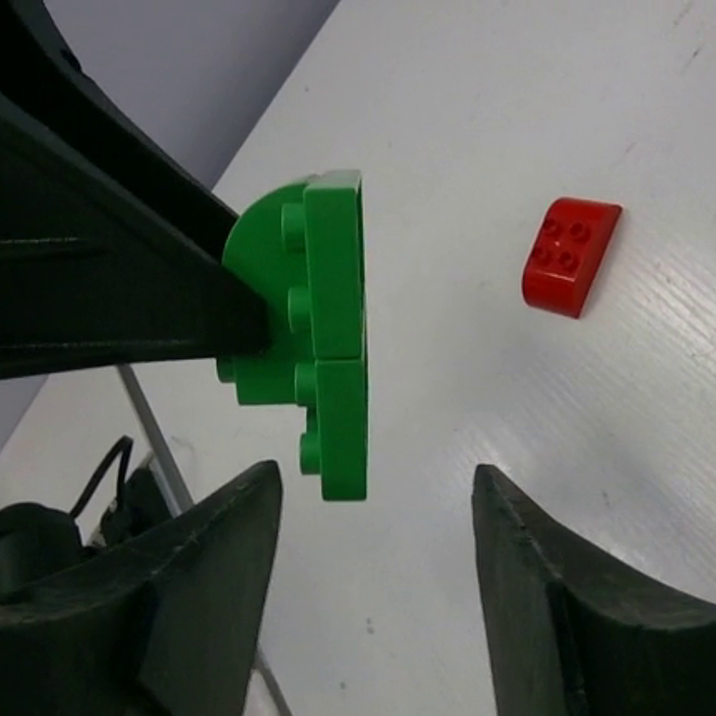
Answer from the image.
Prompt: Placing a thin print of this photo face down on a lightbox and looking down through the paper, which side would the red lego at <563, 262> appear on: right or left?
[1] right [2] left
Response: 2

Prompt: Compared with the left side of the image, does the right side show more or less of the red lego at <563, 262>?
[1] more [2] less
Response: 1

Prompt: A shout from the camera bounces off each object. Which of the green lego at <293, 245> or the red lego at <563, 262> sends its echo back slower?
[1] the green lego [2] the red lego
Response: 2

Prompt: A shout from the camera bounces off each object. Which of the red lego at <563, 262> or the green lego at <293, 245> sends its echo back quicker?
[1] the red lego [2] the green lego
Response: 2

